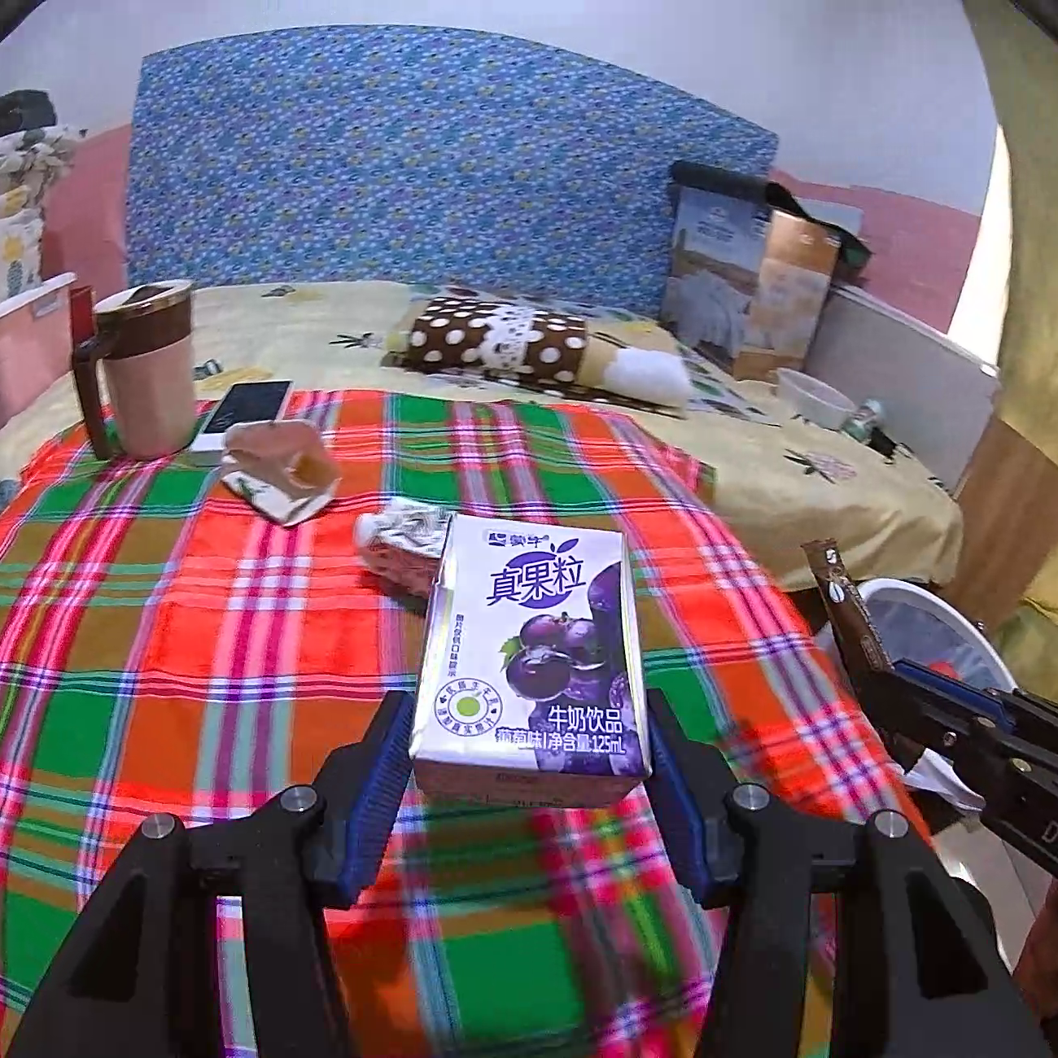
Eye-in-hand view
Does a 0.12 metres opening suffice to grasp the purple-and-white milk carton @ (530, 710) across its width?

Yes

